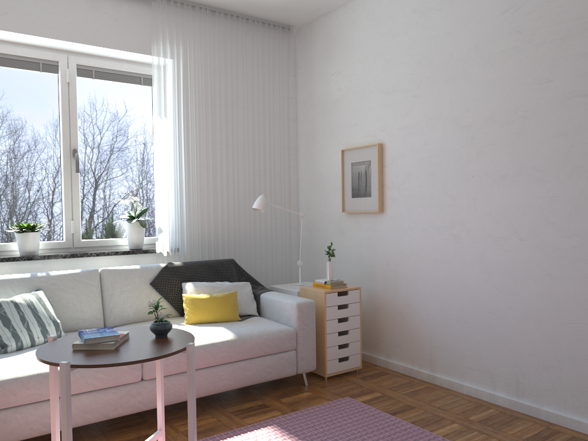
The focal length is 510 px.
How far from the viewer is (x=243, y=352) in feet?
10.4

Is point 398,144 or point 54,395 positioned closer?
point 54,395

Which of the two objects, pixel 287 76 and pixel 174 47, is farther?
pixel 287 76

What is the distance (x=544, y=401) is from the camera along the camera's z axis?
2.91 metres

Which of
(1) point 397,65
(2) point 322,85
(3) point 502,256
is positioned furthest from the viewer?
(2) point 322,85

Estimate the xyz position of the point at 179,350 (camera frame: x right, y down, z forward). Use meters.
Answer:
(-0.45, 0.47, 1.98)

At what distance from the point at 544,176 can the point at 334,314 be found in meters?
1.64

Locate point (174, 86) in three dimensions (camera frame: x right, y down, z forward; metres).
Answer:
(-0.93, -1.12, 3.99)

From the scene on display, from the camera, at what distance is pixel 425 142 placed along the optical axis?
355cm

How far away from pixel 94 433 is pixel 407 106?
2.91 meters

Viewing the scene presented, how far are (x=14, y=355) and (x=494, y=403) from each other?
9.17 ft

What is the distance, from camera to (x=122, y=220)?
4120mm

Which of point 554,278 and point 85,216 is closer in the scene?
point 554,278

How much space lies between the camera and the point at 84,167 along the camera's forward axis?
394 cm

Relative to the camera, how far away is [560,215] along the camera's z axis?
2.80 m

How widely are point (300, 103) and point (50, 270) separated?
2.57 meters

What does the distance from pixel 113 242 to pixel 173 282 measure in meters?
0.72

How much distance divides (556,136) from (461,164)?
62 cm

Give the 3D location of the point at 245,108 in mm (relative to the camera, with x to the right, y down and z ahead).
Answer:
(-417, -1036, 4376)

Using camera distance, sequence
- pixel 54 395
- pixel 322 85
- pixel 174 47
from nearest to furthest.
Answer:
pixel 54 395 < pixel 174 47 < pixel 322 85

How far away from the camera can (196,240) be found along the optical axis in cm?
412

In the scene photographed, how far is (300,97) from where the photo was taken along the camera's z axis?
15.5 feet

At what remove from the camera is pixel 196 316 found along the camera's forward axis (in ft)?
11.1
